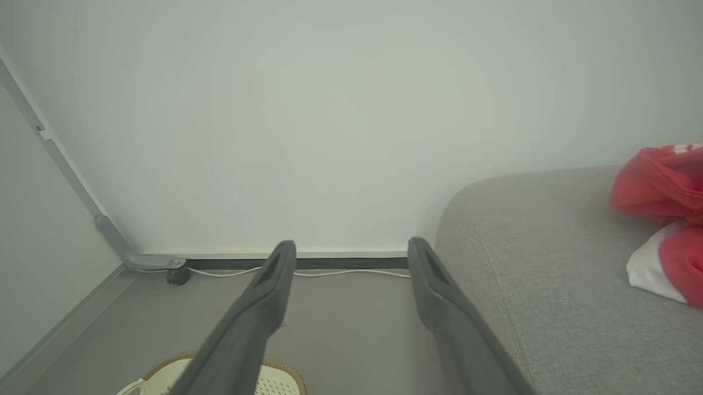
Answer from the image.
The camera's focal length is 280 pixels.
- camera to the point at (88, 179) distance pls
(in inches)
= 30.8
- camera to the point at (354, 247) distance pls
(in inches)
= 31.7
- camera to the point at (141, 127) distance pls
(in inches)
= 26.8
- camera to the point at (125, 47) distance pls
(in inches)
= 23.1
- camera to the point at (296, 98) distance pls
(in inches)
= 23.8
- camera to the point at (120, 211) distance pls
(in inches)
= 33.0
